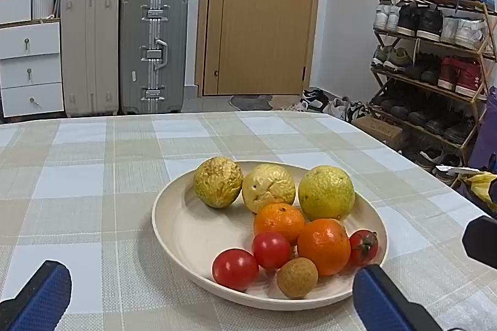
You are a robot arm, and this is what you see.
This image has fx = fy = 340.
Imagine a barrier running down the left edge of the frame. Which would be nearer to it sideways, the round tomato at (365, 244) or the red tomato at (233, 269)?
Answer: The red tomato.
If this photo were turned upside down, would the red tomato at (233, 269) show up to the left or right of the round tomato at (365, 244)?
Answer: Right.
